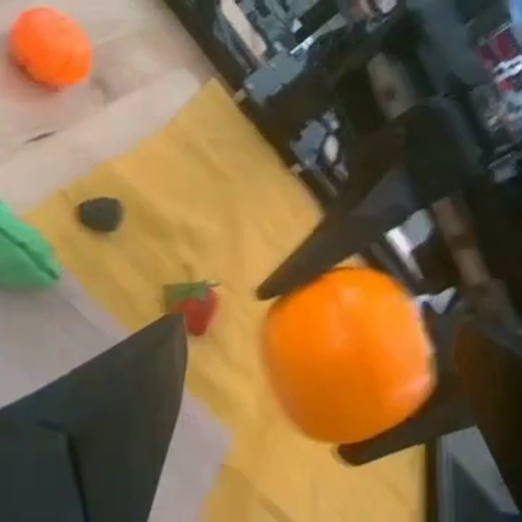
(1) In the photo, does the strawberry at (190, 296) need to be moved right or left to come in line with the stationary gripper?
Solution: right
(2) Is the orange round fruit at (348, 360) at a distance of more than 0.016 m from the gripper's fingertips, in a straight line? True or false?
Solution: True.
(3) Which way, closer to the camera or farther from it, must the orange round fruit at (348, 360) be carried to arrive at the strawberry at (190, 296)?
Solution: farther
